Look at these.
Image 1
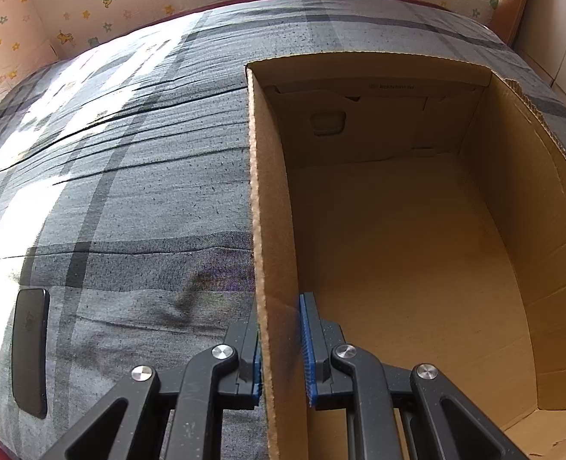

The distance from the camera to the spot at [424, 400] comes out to 0.055 m.
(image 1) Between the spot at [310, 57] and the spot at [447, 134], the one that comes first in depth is the spot at [310, 57].
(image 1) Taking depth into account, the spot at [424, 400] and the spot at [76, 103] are 0.743 m apart.
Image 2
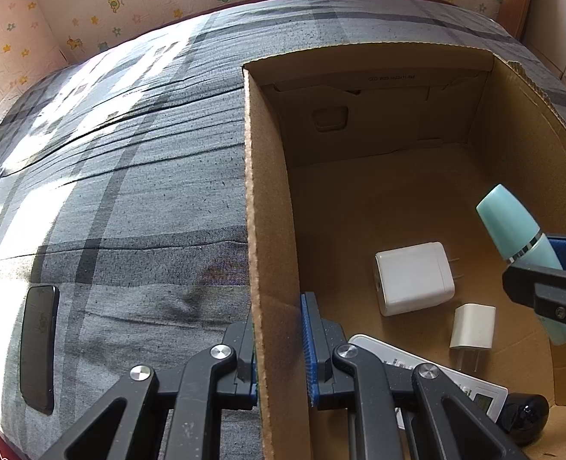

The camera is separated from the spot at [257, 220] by 0.098 m.
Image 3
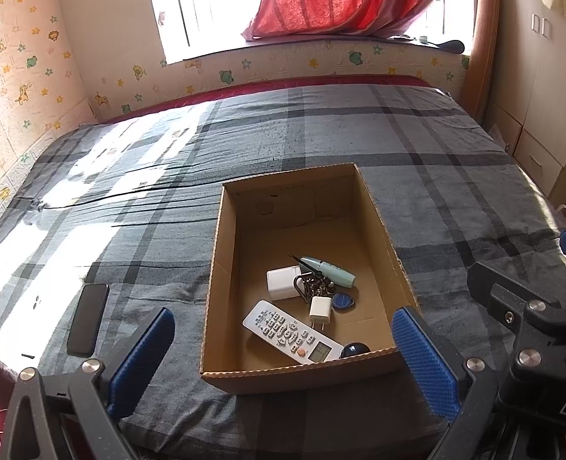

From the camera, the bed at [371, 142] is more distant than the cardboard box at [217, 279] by 0.356 m.
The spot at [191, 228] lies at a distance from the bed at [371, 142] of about 0.504 m.
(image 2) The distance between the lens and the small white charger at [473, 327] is 0.130 m.
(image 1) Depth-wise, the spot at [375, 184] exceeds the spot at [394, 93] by 0.054 m.
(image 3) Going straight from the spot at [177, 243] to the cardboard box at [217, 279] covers 0.231 m.
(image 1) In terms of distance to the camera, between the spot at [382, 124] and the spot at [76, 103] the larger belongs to the spot at [76, 103].
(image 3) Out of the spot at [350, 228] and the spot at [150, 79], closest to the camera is the spot at [350, 228].
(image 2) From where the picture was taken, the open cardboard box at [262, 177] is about 0.117 m away.
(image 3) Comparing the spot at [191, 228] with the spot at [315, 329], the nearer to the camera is the spot at [315, 329].
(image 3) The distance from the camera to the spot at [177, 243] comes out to 0.491 m.
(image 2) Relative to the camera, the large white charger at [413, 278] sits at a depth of 0.153 m.
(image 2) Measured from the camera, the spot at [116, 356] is 0.176 m away.
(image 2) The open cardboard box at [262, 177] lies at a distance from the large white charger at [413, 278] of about 0.113 m.
